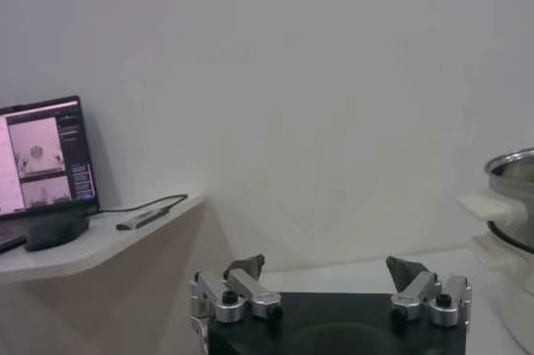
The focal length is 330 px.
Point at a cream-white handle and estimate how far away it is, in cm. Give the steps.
Location: (490, 207)
Opposite edges: (461, 196), (525, 220)
Span in pixels = √((525 - 461)² + (220 - 196)²) = 68 px
Actual span ≈ 7.8 cm
Depth = focal length × actual span / span in pixels = 330 × 7.8 / 68 = 37.9 cm
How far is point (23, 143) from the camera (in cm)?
70.9
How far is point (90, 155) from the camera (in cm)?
73.4
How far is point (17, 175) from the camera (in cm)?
71.4
